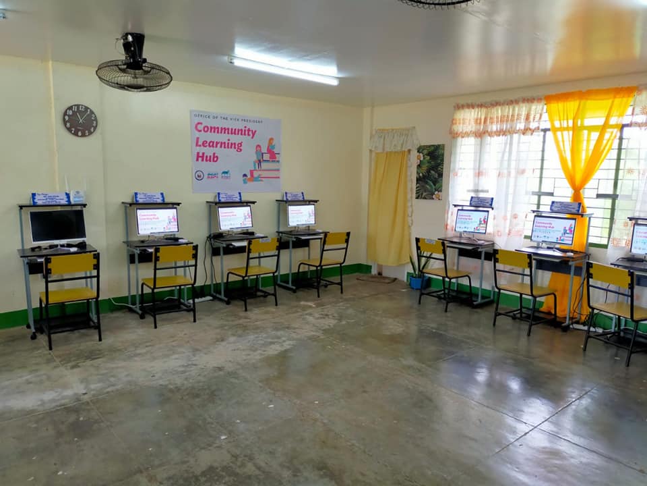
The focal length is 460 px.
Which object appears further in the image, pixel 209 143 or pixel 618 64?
pixel 209 143

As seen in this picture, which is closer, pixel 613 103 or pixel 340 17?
pixel 340 17

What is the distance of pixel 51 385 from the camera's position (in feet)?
11.4

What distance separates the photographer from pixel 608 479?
97.7 inches

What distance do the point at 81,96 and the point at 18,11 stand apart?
5.61ft

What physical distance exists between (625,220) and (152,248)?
5.01 metres

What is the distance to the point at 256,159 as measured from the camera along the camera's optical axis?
634 cm

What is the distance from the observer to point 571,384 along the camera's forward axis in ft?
12.0

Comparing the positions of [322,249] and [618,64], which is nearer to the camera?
[618,64]

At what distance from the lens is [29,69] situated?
15.1ft

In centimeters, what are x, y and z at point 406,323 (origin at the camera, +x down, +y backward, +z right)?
(90, -514, 92)

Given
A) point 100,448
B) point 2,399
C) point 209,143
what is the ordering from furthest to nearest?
point 209,143, point 2,399, point 100,448

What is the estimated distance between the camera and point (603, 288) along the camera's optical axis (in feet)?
14.5

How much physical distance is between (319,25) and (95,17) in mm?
1641

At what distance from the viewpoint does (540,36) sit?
3.61 metres

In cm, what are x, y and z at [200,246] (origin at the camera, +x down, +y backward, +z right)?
(4, -595, -158)

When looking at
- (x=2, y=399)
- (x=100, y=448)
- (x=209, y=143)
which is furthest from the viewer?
(x=209, y=143)

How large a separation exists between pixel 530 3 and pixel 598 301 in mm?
3467

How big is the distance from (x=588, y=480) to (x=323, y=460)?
142 cm

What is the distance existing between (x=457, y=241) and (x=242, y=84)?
11.0 ft

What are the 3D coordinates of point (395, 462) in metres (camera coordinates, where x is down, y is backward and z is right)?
(1.23, -2.60, 0.41)

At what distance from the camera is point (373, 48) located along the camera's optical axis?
4078 mm

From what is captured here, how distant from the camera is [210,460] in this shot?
259cm
